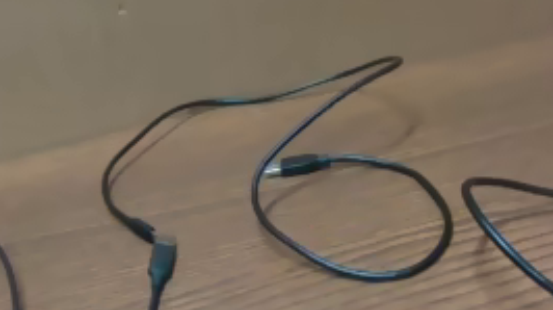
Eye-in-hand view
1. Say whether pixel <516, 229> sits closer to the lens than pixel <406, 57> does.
Yes
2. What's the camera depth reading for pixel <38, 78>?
About 23.2in.
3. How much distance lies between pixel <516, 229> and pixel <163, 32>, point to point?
Roughly 13.4in in a straight line.
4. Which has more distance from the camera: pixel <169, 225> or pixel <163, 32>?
Pixel <163, 32> is farther.
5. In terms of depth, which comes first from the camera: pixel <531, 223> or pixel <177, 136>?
I'd say pixel <531, 223>.
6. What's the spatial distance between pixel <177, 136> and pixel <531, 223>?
~12.1in
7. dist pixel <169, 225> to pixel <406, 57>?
It comes to 12.1in.
